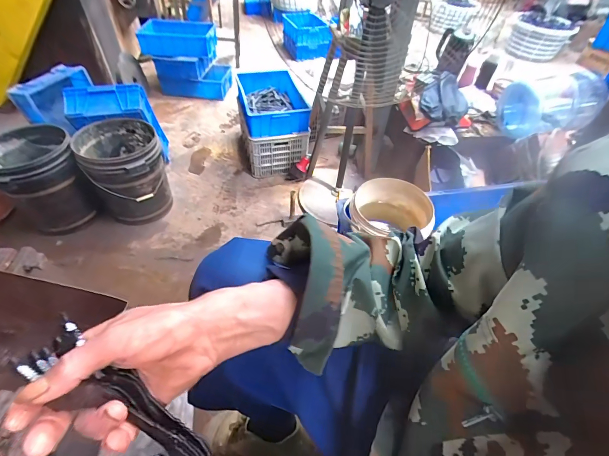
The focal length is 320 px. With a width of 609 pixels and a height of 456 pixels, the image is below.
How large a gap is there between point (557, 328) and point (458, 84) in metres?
1.997

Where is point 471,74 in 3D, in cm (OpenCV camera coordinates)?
(91.5, -84.7, 173.4)

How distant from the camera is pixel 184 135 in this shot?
8.037ft

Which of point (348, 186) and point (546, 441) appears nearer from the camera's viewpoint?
point (546, 441)

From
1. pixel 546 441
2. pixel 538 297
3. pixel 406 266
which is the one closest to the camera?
pixel 538 297

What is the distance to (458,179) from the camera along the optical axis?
1.592 m

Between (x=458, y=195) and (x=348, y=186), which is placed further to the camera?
(x=348, y=186)

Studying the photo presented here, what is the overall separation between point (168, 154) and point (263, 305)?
2.173 metres

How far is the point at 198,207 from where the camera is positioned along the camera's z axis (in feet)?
6.189

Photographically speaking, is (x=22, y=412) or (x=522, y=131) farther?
(x=522, y=131)

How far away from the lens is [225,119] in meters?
2.755

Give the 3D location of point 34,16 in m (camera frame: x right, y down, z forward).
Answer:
(-1.620, -1.271, 1.894)

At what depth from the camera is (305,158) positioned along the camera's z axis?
207.4 centimetres

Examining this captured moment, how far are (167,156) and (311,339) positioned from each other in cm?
220.5

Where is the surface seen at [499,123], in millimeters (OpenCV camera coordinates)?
(1046, -565, 1695)

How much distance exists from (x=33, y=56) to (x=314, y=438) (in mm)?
2859

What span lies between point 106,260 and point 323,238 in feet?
5.073

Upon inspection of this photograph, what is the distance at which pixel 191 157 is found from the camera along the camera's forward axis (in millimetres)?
2168

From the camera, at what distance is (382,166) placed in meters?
1.713

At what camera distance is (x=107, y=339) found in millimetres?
228

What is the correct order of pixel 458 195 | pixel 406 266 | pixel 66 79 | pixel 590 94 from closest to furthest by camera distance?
pixel 406 266 → pixel 458 195 → pixel 590 94 → pixel 66 79

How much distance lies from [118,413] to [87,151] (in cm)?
179.3

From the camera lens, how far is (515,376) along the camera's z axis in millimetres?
207
